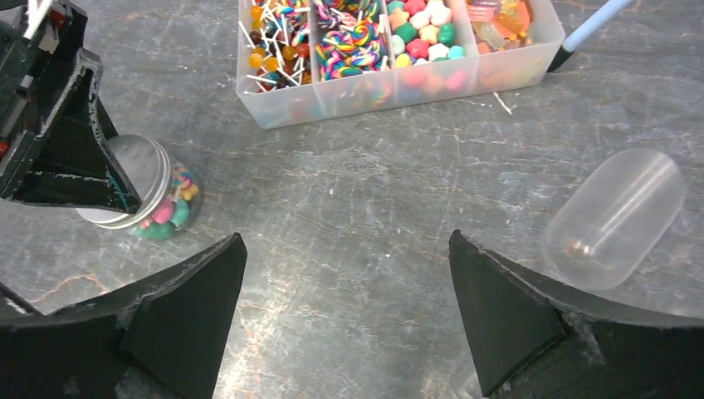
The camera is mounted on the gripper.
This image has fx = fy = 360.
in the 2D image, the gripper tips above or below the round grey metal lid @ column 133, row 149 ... below
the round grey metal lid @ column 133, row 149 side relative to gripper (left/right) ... left
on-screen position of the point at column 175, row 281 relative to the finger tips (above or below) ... below
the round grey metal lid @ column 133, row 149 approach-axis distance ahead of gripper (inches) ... 5.7
